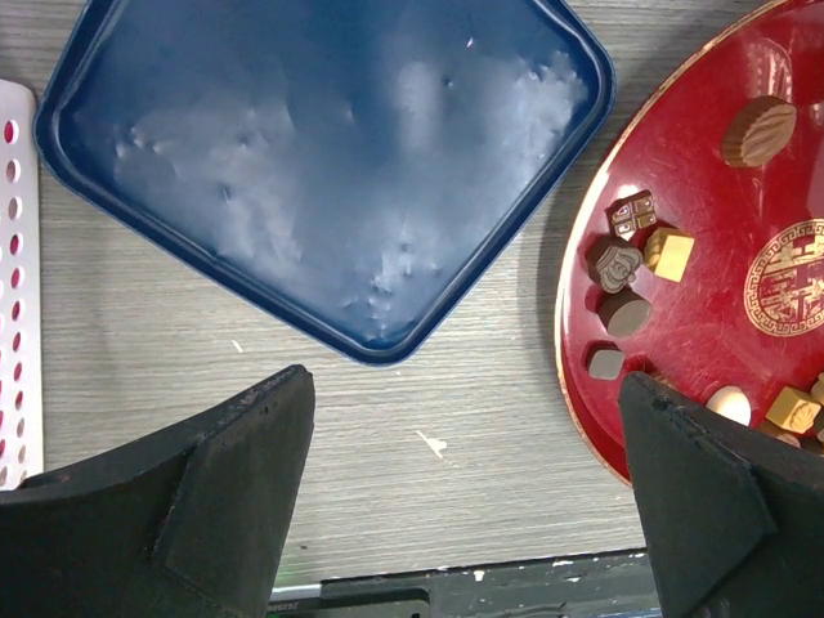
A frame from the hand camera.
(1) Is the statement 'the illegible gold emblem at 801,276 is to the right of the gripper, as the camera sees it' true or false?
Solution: True.
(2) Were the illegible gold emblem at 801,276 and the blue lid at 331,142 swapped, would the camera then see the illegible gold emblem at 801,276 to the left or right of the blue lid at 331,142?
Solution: Left.
